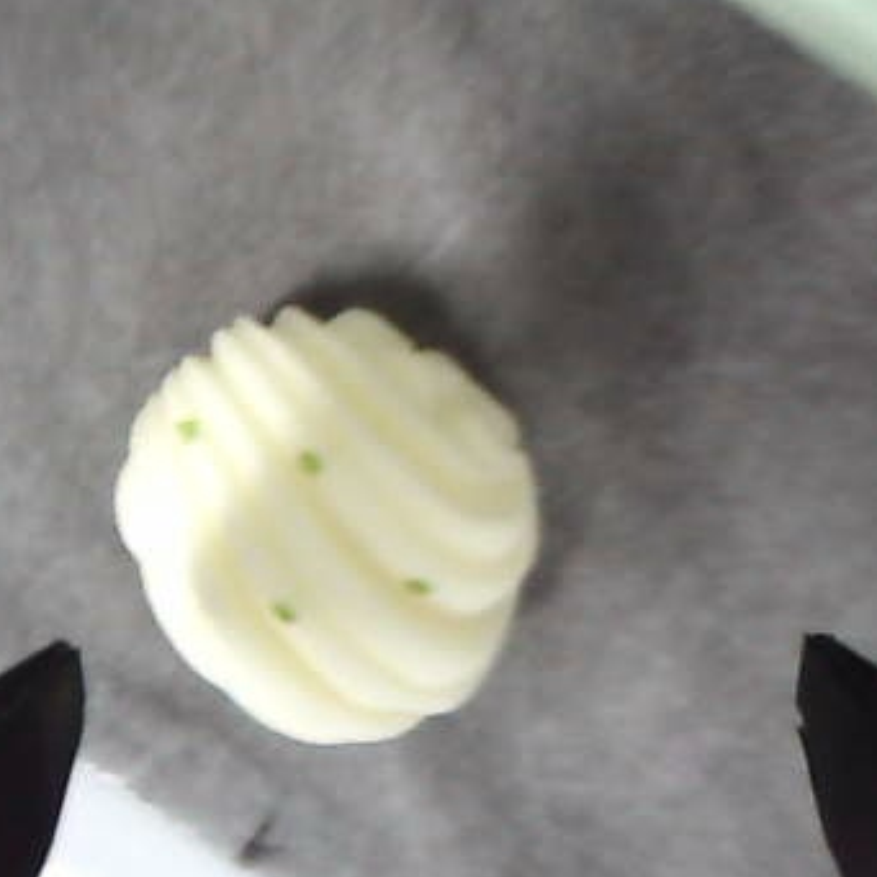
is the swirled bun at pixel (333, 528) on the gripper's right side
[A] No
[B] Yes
A
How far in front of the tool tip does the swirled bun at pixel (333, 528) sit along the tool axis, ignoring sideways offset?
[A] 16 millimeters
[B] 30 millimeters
A
